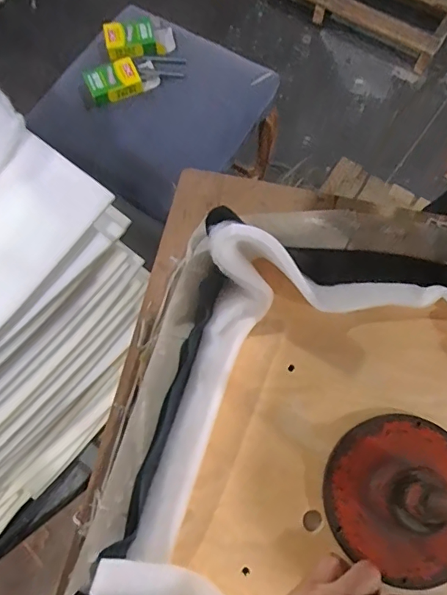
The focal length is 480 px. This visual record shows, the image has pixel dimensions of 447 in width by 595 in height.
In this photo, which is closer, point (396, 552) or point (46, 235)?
point (396, 552)

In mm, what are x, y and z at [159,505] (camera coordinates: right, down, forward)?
(-58, 190, 438)

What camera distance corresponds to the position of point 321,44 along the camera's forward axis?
1.979 m

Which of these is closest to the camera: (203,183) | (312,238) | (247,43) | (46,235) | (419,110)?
(312,238)

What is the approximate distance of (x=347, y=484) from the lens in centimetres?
44.2

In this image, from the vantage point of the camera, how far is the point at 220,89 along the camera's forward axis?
110.0cm

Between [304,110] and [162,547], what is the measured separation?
6.108 ft

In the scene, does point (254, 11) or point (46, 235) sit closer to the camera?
point (46, 235)

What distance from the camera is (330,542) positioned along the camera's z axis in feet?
1.434

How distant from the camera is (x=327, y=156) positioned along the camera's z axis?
1867mm

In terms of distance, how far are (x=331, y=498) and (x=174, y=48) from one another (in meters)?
1.023

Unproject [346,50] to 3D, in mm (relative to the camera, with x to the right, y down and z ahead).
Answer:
(503, -1012, 1957)

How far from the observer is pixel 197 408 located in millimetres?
460

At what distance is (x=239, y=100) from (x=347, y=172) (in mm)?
698

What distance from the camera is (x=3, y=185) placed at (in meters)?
0.680

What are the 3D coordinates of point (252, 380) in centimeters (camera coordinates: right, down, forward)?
(3.0, 8.6, 49.3)

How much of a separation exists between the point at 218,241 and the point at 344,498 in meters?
0.263

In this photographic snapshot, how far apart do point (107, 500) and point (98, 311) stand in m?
0.524

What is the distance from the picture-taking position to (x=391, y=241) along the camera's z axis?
0.517m

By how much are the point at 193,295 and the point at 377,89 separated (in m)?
1.753

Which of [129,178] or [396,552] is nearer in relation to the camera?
[396,552]

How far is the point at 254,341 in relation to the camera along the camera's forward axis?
50.5 cm

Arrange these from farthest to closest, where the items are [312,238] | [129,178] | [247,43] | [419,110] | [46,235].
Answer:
[247,43] > [419,110] > [129,178] > [46,235] > [312,238]
